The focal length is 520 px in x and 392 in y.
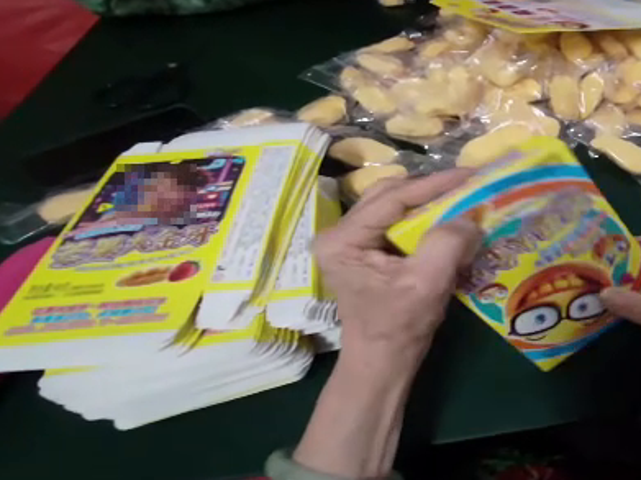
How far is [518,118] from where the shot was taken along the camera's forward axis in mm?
456

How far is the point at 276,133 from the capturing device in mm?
432

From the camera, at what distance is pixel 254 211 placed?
0.374 m

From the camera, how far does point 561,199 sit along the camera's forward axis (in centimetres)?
23.9

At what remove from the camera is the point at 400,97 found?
1.635 ft

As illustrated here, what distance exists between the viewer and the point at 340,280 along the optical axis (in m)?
0.247
